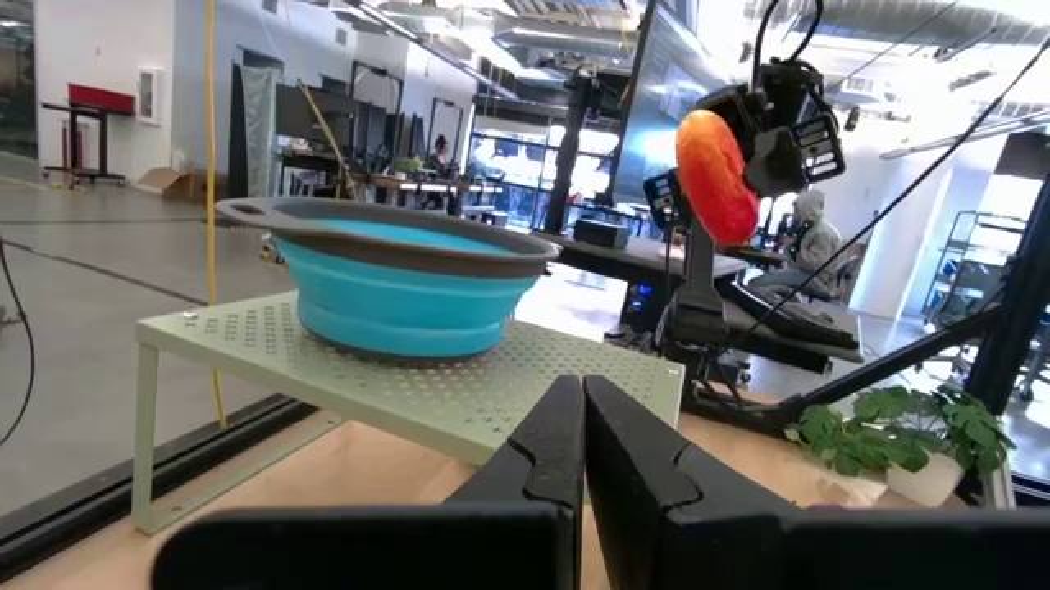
Let me know whether the larger red-orange-yellow oblong fruit seen at (x=724, y=202) exceeds 10 cm in width. Write 1 for yes and 0 for no.

0

I want to know how far the larger red-orange-yellow oblong fruit seen at (x=724, y=202) is from the camera. (Unit: centimetres) Tell me briefly.

43.5 cm from the camera.

How long is the larger red-orange-yellow oblong fruit seen at (x=724, y=202) physically? (Unit: centimetres) Tell me briefly.

11.8 cm, roughly.

